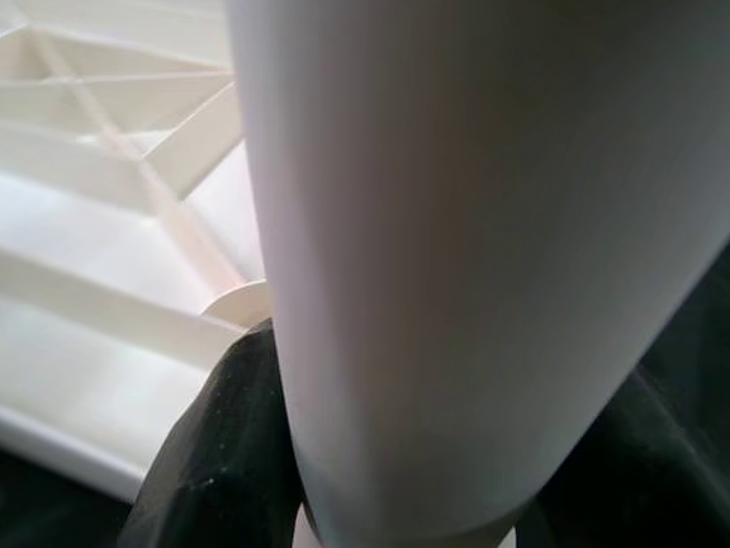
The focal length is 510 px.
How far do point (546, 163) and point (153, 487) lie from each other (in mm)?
53

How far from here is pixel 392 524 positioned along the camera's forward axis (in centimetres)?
6.0

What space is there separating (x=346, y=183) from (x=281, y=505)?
0.132ft

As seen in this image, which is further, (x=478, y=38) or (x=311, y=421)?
(x=311, y=421)

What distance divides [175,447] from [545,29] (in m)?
0.056

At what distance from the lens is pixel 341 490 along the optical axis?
60mm

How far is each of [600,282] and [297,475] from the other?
4.3 centimetres

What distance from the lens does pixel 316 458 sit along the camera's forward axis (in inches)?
2.39

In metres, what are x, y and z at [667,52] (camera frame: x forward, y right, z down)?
(0.038, 0.022, -0.016)

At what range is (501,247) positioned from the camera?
0.046 meters

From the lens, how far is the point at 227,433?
0.190ft

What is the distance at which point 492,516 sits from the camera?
61 mm

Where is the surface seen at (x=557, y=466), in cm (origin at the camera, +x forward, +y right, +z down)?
(6.1, 2.3, 2.3)

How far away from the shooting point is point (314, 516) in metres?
0.067

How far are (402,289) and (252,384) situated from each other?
0.025 metres

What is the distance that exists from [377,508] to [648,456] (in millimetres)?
31

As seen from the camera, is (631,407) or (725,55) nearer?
(725,55)

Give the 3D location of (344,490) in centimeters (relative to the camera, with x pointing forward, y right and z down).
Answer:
(6.0, -0.2, 2.5)

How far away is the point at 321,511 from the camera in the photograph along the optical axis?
65 mm

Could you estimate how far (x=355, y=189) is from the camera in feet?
0.152
